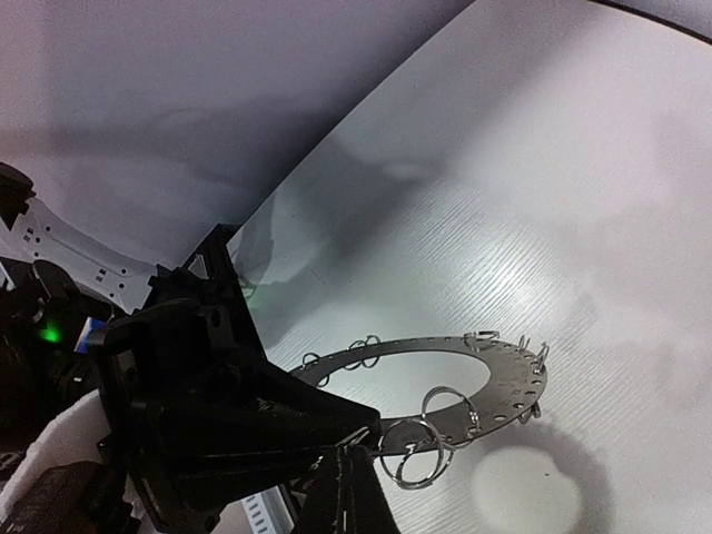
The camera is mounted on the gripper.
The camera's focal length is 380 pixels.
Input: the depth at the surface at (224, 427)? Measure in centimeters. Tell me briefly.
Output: Depth: 11.4 cm.
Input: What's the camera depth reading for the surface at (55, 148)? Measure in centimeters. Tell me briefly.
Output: 46.7 cm, roughly.
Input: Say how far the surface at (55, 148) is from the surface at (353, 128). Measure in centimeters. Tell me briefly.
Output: Around 48.9 cm, point to point.
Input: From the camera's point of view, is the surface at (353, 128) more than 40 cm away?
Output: Yes
